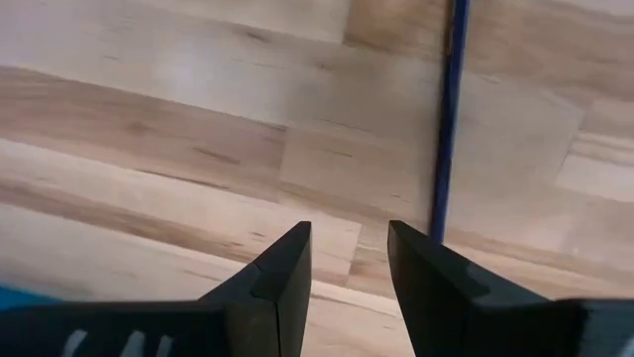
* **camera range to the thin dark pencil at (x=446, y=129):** 0.16 m.
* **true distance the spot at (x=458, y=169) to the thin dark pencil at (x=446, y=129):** 0.02 m.
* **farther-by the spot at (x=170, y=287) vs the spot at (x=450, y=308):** 0.14 m.
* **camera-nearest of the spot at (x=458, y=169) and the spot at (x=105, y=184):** The spot at (x=458, y=169).
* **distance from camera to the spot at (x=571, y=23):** 0.14 m.
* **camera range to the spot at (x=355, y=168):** 0.17 m.
